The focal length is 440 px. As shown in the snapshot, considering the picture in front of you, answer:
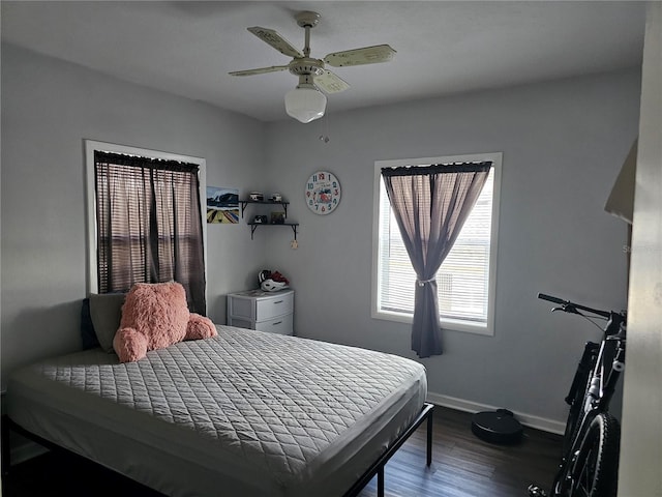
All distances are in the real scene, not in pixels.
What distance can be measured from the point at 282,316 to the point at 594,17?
3.42 m

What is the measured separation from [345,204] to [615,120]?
221 cm

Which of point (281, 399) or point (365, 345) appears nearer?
point (281, 399)

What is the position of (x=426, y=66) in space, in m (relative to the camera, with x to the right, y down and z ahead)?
(0.65, -1.23, 2.94)

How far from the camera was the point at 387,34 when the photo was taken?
2.45 meters

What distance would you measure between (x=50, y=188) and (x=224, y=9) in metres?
1.70

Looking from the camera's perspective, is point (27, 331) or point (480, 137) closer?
point (27, 331)

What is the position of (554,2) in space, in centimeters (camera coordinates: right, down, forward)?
(107, -117, 207)

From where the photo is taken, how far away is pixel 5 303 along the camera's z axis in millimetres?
2705

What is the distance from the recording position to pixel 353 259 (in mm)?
4156

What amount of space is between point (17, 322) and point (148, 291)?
794mm

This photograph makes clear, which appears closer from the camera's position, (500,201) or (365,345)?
(500,201)

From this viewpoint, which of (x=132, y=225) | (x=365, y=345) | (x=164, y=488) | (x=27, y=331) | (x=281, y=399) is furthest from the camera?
(x=365, y=345)

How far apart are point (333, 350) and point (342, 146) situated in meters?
2.01

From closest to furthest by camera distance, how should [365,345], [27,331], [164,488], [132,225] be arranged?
1. [164,488]
2. [27,331]
3. [132,225]
4. [365,345]

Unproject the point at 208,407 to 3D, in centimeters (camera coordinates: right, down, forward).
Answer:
(-60, 77, 212)

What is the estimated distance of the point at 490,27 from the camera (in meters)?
2.35

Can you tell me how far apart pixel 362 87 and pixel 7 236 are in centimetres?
264

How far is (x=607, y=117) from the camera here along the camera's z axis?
3020 millimetres

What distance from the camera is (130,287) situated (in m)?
3.38

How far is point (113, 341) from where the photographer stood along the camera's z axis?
9.55ft

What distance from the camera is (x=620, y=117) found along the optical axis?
2.98m

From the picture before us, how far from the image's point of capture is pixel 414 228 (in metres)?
3.77
